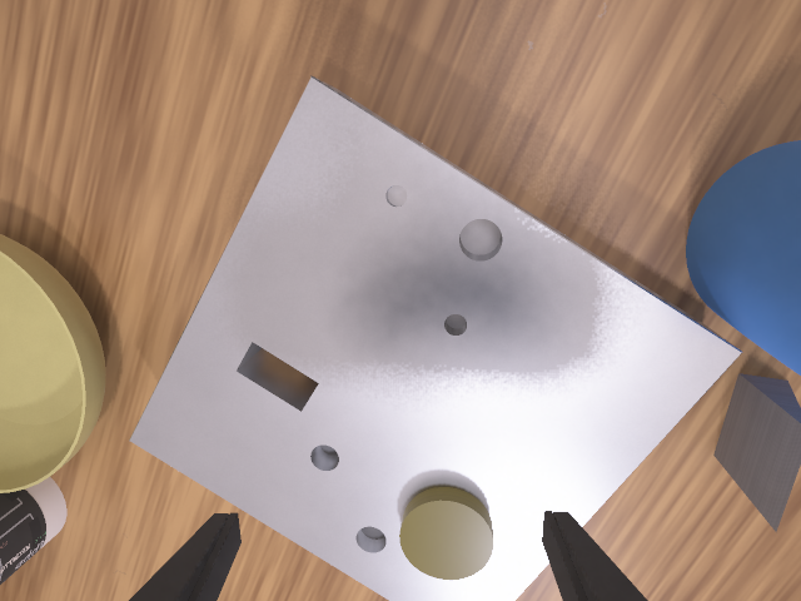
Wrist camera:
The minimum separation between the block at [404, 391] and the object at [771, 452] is 2.7 cm.
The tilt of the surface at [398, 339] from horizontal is 0°.
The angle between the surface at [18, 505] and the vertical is 0°.
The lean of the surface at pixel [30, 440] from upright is 53°.
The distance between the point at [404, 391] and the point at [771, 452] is 14.3 cm.
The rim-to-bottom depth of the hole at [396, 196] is 0.4 cm.
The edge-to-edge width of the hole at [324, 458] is 1.3 cm.
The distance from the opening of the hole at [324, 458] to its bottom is 1.3 cm.
